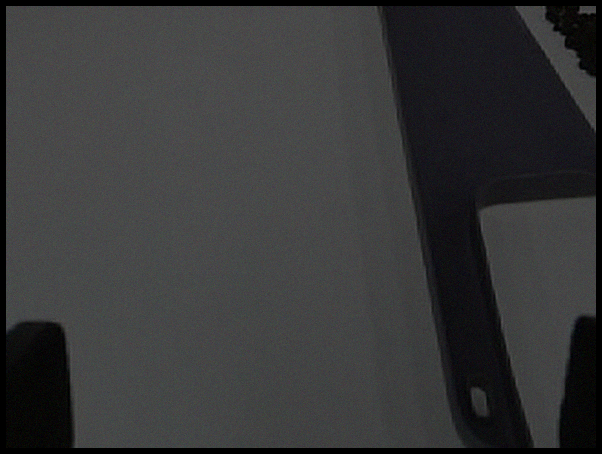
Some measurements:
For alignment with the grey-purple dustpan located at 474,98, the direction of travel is right.
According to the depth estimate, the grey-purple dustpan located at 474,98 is 53.8 centimeters from the camera.
